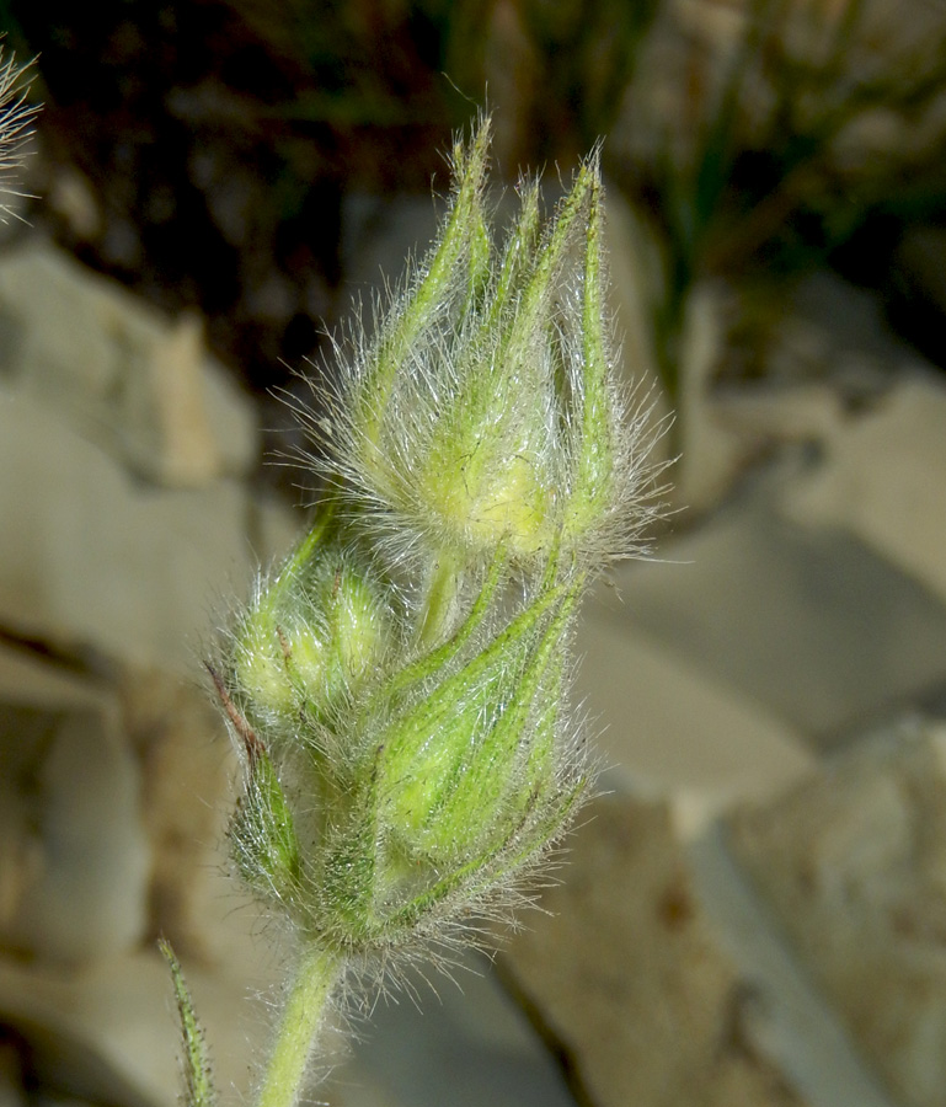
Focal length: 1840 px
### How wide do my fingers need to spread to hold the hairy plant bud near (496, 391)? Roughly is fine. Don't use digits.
ten millimetres

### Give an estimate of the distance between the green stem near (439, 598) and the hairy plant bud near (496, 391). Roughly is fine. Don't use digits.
eight millimetres

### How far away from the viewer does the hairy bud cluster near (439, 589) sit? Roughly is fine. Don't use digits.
sixty-five millimetres

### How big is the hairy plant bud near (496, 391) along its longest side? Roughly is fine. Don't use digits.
fifteen millimetres

